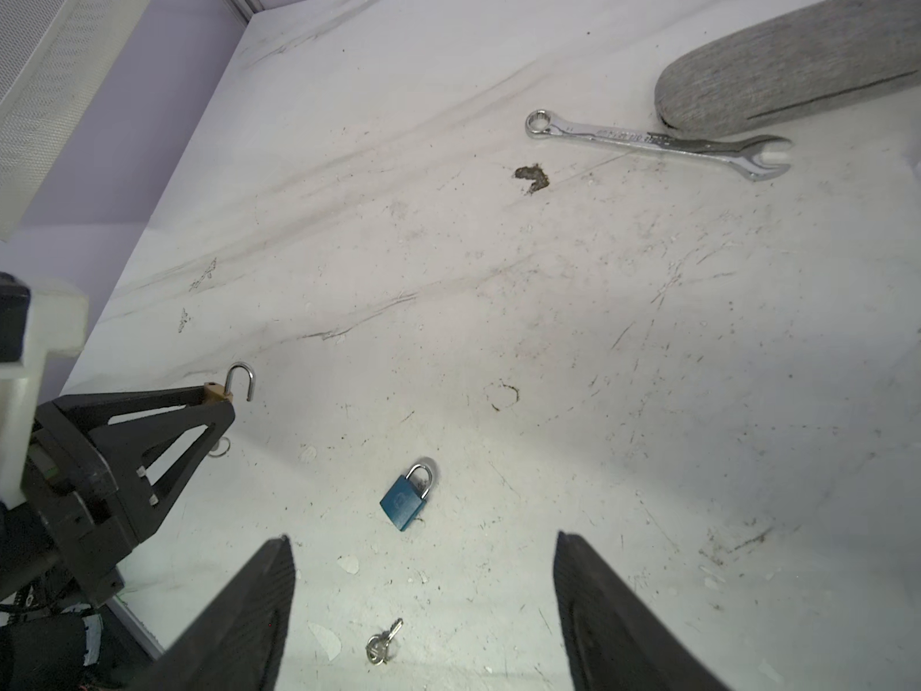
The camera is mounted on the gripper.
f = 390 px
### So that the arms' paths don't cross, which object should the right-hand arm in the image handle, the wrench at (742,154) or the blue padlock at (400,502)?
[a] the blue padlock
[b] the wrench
b

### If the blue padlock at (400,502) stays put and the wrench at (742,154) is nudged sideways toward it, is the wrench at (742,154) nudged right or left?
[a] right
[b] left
b

